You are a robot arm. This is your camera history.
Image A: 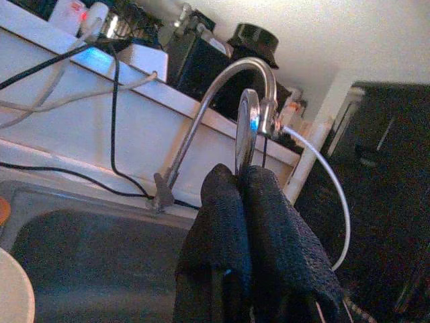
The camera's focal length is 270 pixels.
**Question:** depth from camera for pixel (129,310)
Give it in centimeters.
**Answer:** ~49.5 centimetres

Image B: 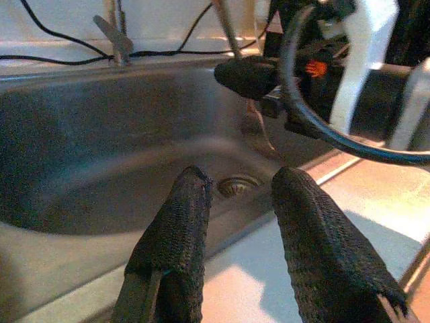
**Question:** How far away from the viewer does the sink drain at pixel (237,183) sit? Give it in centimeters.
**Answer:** ~54.0 centimetres

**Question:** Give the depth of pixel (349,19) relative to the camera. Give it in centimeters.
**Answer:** ~13.7 centimetres

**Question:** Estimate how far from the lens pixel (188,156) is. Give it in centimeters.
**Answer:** ~57.4 centimetres

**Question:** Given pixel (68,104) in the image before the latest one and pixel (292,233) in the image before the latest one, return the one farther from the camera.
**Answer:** pixel (68,104) in the image before the latest one

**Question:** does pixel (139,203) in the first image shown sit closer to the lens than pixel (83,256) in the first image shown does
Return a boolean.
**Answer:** false

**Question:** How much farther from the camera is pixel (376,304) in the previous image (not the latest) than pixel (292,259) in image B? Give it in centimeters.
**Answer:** 38.9 centimetres

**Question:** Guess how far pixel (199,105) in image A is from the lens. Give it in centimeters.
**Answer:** ~55.2 centimetres

